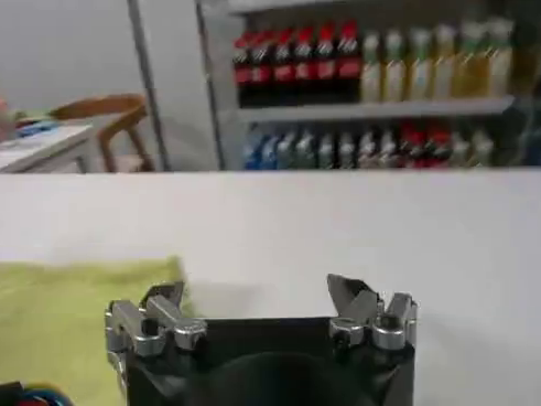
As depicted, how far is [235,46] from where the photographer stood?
50.21 inches

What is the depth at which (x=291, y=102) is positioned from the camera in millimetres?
1294

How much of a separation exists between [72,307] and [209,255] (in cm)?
14.8

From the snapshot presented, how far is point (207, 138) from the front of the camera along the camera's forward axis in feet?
6.666

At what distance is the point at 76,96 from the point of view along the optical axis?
2.122 metres

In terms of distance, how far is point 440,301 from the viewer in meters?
0.317

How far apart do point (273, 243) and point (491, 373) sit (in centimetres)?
23.4

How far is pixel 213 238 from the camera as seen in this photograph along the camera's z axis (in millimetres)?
440

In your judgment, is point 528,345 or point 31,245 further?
point 31,245

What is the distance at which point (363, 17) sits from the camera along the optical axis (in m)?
1.418

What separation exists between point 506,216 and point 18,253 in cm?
59.9

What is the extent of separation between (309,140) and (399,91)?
1.125ft

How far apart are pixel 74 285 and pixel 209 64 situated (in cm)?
97.4

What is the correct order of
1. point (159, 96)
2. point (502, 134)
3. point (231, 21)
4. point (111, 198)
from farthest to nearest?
point (159, 96), point (231, 21), point (502, 134), point (111, 198)

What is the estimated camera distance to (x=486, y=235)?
397 millimetres

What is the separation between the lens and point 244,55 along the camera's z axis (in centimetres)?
126.2

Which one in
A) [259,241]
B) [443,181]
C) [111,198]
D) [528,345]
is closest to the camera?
[528,345]

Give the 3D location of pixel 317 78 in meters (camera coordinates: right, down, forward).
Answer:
(0.156, -0.413, 1.235)

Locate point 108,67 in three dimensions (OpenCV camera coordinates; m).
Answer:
(-0.906, -0.753, 1.988)

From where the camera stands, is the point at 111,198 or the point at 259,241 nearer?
the point at 259,241

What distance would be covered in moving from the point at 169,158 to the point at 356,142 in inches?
47.54

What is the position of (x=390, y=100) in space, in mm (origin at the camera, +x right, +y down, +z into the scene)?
(387, -330, 1210)

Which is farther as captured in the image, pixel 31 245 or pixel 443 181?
pixel 443 181
